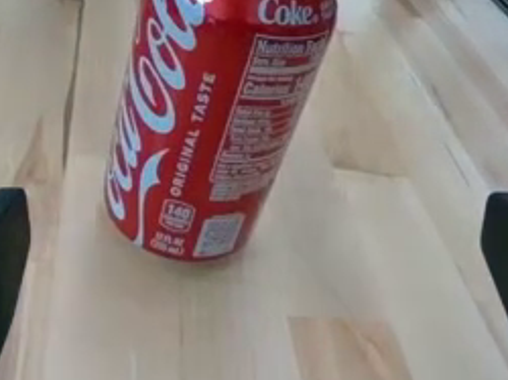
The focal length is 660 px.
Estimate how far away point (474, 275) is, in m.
0.299
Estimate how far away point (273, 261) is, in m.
0.279
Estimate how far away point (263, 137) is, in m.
0.227
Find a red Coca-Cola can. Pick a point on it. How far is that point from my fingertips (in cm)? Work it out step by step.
Where the fingertips would meet: at (260, 220), depth ≈ 11.0 cm
Red Coca-Cola can: at (240, 3), depth ≈ 19.8 cm
Ahead = object depth − fingertip depth = 19.8 − 11.0 = 8.8 cm
Right of the fingertips ≈ 0.2 cm
Down from the fingertips ≈ -5.0 cm
Distance = √(ahead² + right² + down²) = √(8.8² + 0.2² + (-5.0)²) = 10.1 cm
